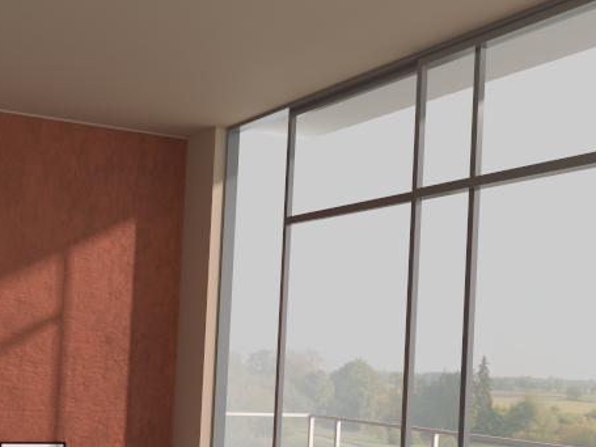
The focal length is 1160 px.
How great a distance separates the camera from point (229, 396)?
2592 cm

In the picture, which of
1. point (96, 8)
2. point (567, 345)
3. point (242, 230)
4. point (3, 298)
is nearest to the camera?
point (96, 8)

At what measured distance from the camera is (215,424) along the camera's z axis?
8.45 metres

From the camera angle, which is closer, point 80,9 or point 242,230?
point 80,9

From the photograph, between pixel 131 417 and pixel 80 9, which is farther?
pixel 131 417

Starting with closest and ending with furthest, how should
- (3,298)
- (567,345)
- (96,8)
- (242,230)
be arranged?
(96,8)
(3,298)
(567,345)
(242,230)

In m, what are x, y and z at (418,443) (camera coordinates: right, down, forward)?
(2.59, 4.75, 24.77)

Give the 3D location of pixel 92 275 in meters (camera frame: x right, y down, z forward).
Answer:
(-1.50, 0.40, 8.79)

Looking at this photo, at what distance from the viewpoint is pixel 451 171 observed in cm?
2536

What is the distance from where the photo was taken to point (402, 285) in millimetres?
25300

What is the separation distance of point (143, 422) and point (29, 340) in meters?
1.04

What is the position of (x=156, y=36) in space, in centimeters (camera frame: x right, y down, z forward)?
(-73, -98, 640)

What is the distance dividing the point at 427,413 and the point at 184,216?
1662 cm

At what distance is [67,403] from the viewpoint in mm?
8626

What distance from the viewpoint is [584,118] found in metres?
24.8

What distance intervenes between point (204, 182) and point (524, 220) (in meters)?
17.0

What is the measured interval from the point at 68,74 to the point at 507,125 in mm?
18790

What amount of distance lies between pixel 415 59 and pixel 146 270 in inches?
134

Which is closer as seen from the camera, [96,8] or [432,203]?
[96,8]

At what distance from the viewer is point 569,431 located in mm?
24025

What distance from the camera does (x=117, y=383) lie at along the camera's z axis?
880 cm

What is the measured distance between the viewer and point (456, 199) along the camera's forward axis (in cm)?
2526

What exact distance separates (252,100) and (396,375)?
1797 centimetres
